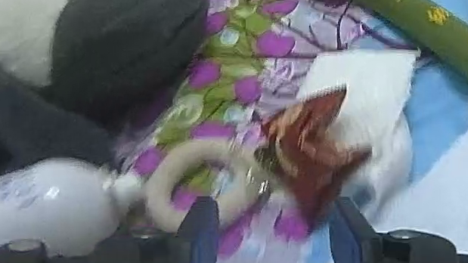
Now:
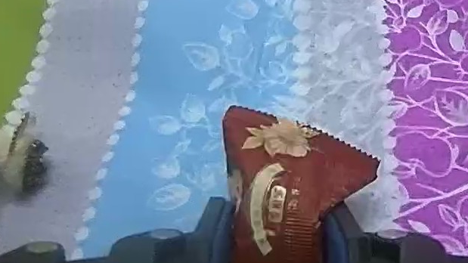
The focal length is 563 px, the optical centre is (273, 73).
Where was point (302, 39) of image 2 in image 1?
out of view
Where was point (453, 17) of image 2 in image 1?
out of view
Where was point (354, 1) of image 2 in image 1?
out of view
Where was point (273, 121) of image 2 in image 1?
out of view
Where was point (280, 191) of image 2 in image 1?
out of view
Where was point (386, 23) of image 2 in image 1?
out of view
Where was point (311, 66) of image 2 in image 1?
out of view
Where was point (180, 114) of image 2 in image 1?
out of view
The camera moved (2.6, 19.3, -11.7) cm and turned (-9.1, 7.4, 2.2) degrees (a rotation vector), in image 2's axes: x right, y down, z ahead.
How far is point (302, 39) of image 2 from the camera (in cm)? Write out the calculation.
Match in image 1: out of view, so can't triangulate
Depth by eye ≈ 25.4 cm
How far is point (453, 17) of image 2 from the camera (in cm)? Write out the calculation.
Match in image 1: out of view, so can't triangulate
Depth by eye ≈ 24.2 cm
